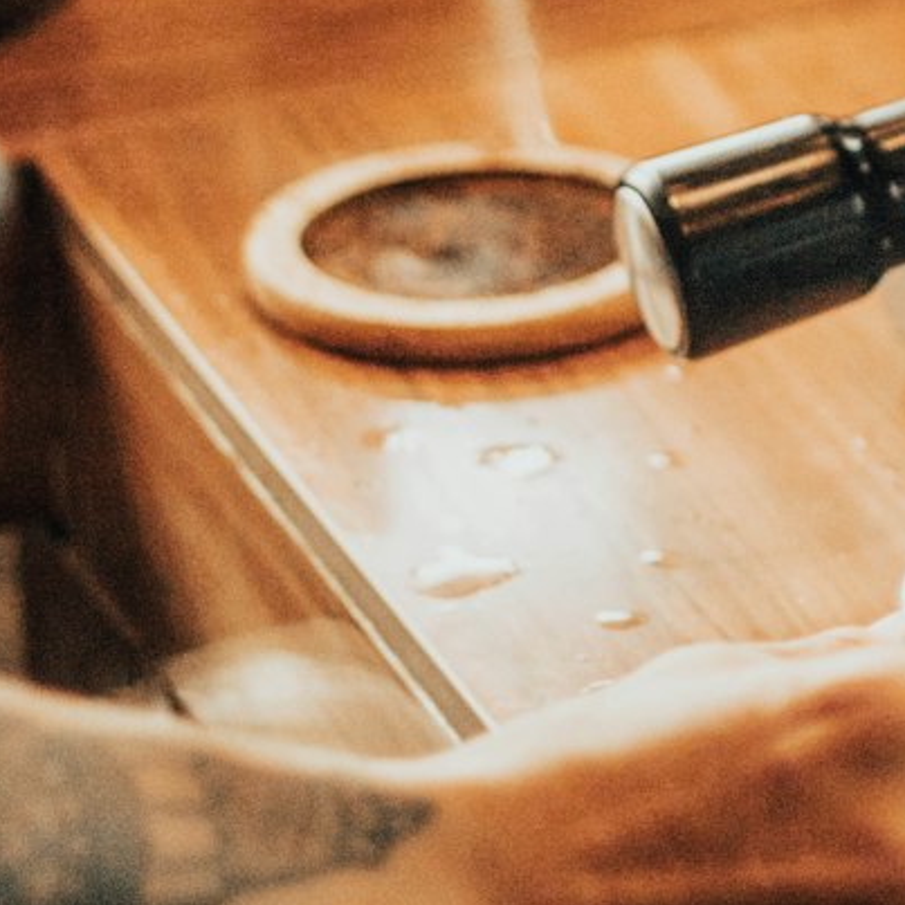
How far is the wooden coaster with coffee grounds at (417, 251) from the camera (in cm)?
175.0
